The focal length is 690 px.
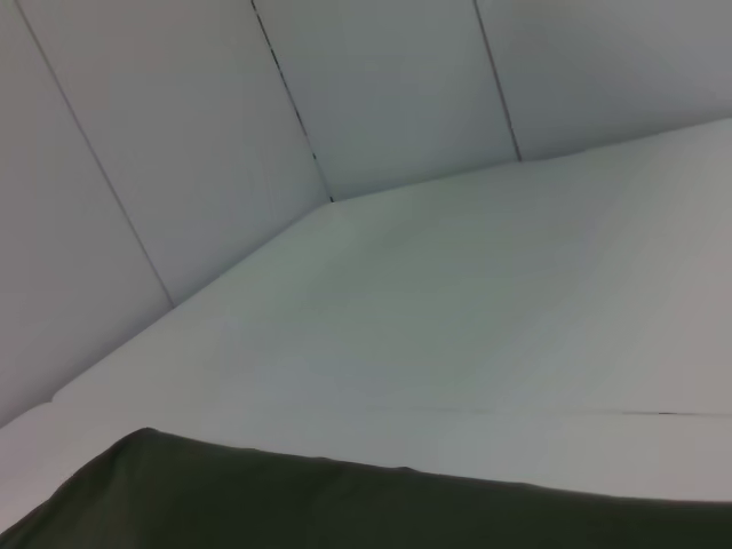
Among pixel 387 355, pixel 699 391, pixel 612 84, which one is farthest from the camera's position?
pixel 612 84

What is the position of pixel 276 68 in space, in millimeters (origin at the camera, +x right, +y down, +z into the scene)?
(-162, -354, 1172)

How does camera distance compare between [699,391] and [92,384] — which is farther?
[92,384]

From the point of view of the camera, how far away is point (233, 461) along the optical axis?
509 millimetres

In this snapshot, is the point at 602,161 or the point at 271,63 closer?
the point at 602,161

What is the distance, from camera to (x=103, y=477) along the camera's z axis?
54.0 centimetres

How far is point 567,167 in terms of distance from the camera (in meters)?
0.904

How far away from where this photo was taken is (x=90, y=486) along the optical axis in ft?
1.744

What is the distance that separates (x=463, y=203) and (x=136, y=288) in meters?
0.474

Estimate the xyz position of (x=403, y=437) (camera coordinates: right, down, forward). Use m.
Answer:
(0.020, 0.107, 0.466)

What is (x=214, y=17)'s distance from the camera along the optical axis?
1.083 m

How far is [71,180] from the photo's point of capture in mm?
912

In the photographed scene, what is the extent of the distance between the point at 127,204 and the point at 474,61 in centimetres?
52.2

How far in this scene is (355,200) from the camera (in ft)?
3.962

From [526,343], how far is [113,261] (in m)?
0.647

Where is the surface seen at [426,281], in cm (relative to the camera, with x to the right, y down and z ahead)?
(5.5, 0.4, 71.8)

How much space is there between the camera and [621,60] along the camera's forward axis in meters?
0.866

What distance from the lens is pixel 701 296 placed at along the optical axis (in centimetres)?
49.2

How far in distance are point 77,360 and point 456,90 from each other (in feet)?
2.106

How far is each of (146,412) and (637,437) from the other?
1.548 ft

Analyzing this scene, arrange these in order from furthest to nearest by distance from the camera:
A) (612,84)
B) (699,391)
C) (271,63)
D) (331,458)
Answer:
(271,63), (612,84), (331,458), (699,391)

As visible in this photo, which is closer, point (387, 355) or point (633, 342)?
point (633, 342)

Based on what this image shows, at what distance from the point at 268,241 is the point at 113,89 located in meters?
0.340
